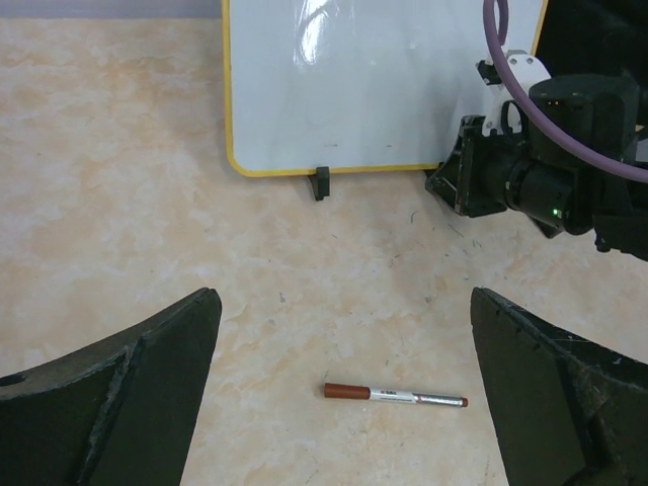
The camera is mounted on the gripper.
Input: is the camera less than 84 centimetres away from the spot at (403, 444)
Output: yes
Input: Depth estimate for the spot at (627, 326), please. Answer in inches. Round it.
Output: approx. 20 inches
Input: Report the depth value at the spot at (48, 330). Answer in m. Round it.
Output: approx. 0.35 metres
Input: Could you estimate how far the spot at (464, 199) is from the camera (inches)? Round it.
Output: approx. 17 inches
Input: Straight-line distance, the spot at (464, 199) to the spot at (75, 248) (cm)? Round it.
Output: approx. 36 centimetres
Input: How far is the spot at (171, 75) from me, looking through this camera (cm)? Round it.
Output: approx. 51 centimetres
